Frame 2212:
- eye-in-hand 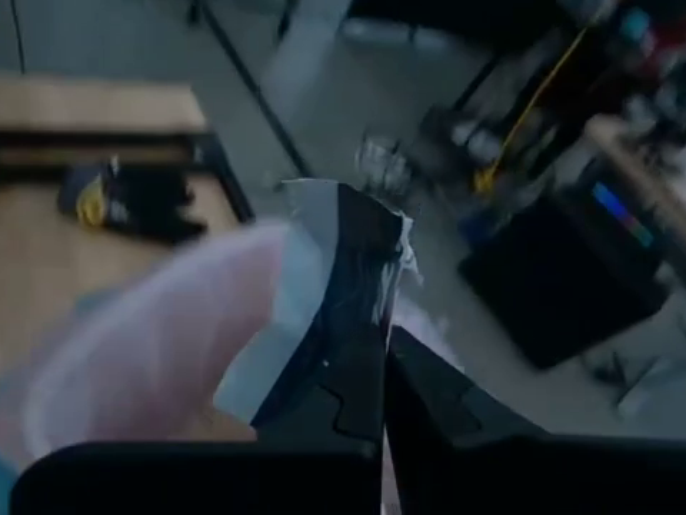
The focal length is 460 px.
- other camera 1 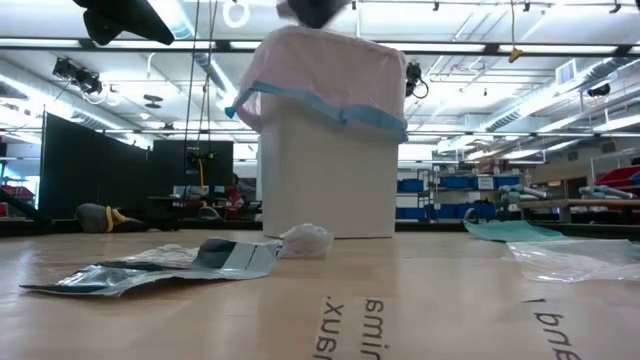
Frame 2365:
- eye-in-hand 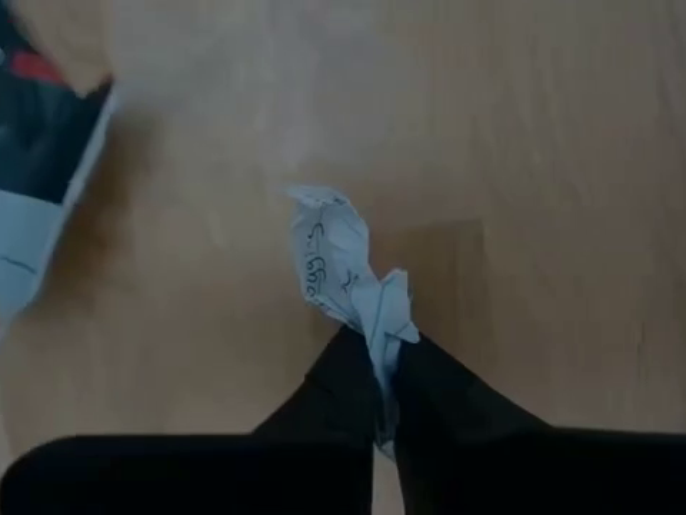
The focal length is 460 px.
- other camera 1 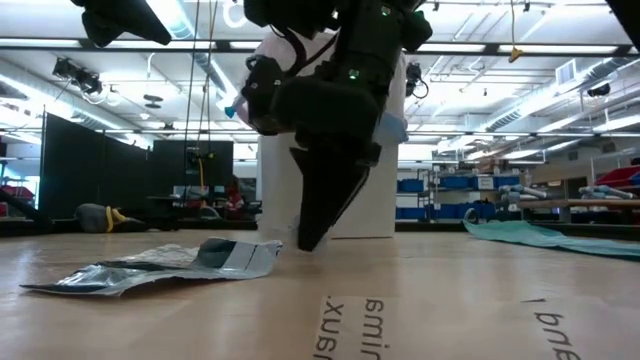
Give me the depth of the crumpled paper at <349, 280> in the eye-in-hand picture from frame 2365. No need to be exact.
About 0.1 m.
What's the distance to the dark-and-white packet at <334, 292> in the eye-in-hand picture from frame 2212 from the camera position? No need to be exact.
About 0.1 m.
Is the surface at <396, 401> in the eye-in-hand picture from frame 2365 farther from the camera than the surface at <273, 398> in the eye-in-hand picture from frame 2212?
Nope.
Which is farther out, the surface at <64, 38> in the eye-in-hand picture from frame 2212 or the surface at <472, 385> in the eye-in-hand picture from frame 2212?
The surface at <64, 38> in the eye-in-hand picture from frame 2212.
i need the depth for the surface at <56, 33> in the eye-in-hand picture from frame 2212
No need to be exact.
About 1.8 m.
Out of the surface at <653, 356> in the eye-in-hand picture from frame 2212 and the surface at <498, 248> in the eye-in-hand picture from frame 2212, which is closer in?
The surface at <498, 248> in the eye-in-hand picture from frame 2212.
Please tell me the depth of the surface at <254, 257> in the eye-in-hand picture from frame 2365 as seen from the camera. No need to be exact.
About 0.1 m.
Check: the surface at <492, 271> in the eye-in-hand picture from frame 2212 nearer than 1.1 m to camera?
Nope.
